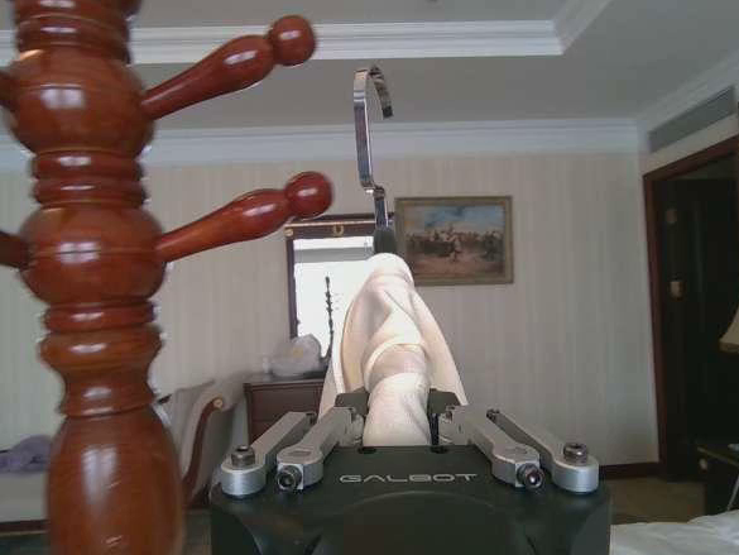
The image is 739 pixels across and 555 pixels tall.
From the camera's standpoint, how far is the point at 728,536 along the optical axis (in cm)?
140.5

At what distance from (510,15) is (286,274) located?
6.629 ft

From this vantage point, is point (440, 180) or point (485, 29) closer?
point (485, 29)

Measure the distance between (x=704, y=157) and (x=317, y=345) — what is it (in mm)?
2586

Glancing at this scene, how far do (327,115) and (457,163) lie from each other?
96.9cm

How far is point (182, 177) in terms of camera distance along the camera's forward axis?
3399mm

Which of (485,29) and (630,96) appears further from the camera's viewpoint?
(630,96)

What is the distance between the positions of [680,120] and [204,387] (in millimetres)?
3329

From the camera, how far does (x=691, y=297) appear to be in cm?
337.5

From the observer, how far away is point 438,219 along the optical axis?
3.474 m

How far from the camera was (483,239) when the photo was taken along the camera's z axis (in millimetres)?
3488

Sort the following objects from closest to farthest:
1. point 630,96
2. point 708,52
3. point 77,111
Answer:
point 77,111, point 708,52, point 630,96

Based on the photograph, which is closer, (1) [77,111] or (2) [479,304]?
(1) [77,111]

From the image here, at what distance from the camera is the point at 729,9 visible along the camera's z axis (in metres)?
2.250

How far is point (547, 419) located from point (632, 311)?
38.57 inches

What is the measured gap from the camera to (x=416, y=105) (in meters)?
3.135

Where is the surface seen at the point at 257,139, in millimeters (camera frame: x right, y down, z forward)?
(-773, -947, 3438)

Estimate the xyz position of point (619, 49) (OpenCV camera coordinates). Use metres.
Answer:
(1.277, -1.160, 2.553)

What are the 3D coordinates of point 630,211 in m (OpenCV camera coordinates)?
(1.877, -0.470, 3.575)

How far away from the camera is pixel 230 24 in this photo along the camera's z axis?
2347 millimetres

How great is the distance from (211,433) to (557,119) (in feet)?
10.013

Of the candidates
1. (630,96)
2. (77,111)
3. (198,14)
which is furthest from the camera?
(630,96)

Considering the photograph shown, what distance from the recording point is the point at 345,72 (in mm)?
2637
